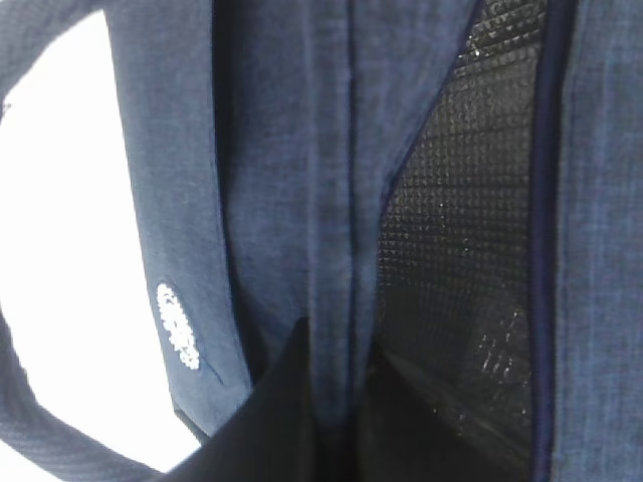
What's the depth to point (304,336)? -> approximately 106 millimetres
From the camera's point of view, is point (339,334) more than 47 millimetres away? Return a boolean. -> true
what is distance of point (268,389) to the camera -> approximately 86 millimetres
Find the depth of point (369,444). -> approximately 69 millimetres
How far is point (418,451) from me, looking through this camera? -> approximately 67 millimetres
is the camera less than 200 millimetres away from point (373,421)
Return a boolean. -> true
